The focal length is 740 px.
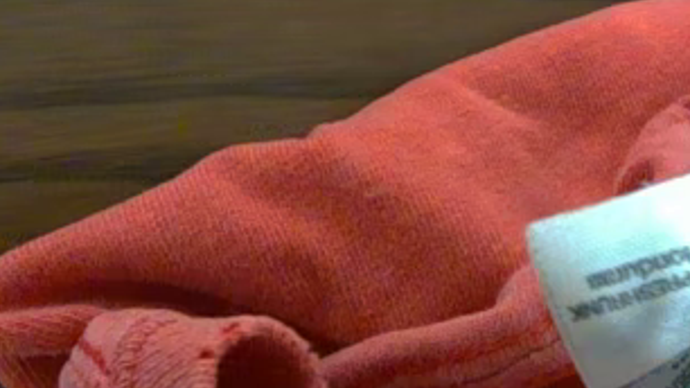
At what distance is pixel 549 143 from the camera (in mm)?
116

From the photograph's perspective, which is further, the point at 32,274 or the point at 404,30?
the point at 404,30

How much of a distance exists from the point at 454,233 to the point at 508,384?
0.023m

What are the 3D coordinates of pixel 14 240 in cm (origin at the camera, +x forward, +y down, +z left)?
(10.2, 0.6, 4.1)

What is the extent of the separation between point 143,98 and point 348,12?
3.4 centimetres

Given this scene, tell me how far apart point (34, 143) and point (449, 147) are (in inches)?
2.23

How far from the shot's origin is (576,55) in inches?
4.70

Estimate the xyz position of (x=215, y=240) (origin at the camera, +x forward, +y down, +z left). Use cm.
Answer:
(10.1, 0.6, 1.6)

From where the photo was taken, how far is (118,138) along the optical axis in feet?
0.350

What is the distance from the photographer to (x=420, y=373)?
101mm

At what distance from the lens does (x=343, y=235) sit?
106 mm

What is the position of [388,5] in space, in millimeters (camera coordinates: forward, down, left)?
(120, -31, -8)

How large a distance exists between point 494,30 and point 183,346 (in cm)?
7.8

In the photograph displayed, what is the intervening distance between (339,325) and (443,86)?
0.134 ft

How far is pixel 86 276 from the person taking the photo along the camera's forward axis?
0.322ft

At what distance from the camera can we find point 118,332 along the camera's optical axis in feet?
0.276

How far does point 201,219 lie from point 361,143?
25mm

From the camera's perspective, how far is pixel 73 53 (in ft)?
0.343

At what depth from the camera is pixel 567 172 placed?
115 mm

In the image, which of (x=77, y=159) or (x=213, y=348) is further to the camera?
(x=77, y=159)
